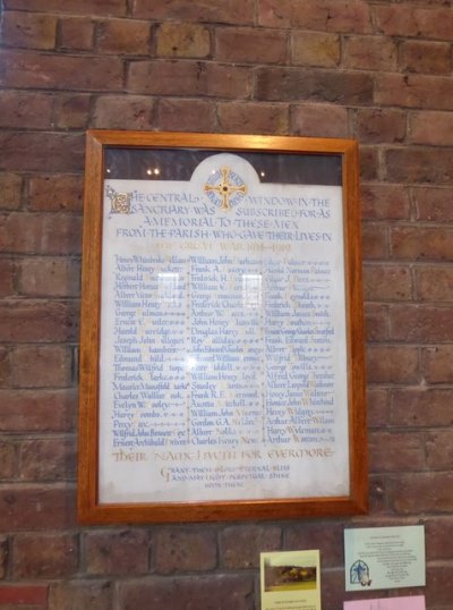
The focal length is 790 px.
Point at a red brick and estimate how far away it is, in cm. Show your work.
Position in the image: (188, 78)
Endpoints: (129, 75), (249, 82)
Apparent size = √((249 − 129)² + (82 − 75)²) = 120 px
Real size ≈ 22.0 cm
Distance from the camera = focal length × real size ÷ apparent size = 790 × 22.0 ÷ 120 = 144.8 cm
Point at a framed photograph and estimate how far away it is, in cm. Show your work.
Position in the image: (221, 328)
Endpoints: (218, 134), (221, 518)
Apparent size = √((221 − 218)² + (518 − 134)²) = 384 px
Real size ≈ 68.0 cm
Distance from the camera = focal length × real size ÷ apparent size = 790 × 68.0 ÷ 384 = 139.9 cm
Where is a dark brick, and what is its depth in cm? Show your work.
Position in the image: (313, 85)
Endpoints: (256, 83), (372, 89)
Apparent size = √((372 − 256)² + (89 − 83)²) = 116 px
Real size ≈ 21.6 cm
Distance from the camera = focal length × real size ÷ apparent size = 790 × 21.6 ÷ 116 = 147.1 cm
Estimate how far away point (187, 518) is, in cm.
135.8
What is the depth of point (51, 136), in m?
1.419
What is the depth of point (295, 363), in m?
1.408
